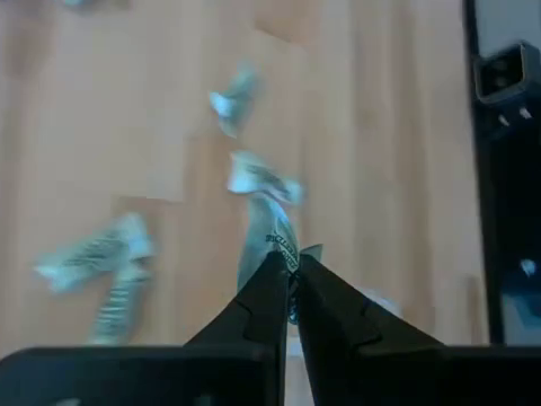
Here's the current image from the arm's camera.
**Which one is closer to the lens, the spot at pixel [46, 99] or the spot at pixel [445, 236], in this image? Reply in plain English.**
The spot at pixel [46, 99] sits closer.

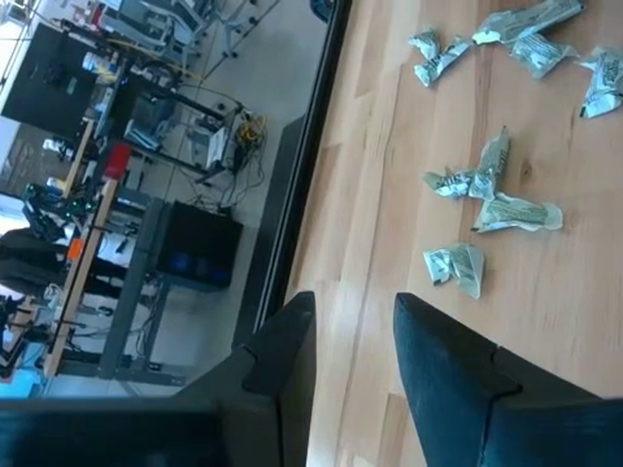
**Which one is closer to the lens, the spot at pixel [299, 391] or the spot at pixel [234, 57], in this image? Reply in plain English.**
The spot at pixel [299, 391] sits closer.

